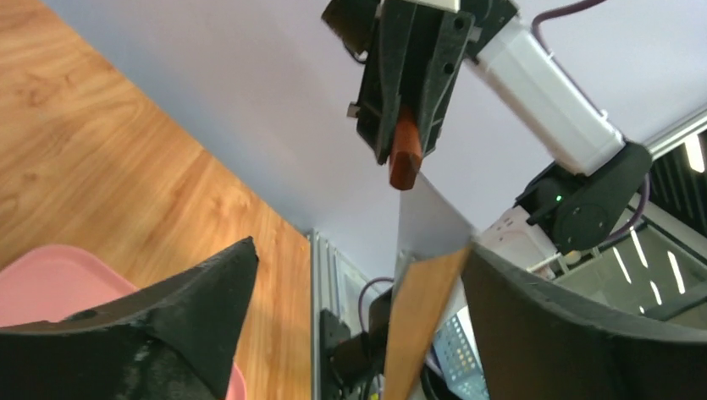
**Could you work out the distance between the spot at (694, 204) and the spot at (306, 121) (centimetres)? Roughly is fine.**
roughly 450 centimetres

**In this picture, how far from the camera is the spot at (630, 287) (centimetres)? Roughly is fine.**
Roughly 393 centimetres.

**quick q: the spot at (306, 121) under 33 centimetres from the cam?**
no

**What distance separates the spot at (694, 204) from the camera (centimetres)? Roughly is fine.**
The spot at (694, 204) sits about 351 centimetres away.

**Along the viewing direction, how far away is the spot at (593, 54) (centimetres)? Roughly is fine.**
Around 63 centimetres.

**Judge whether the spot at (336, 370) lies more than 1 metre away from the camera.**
no

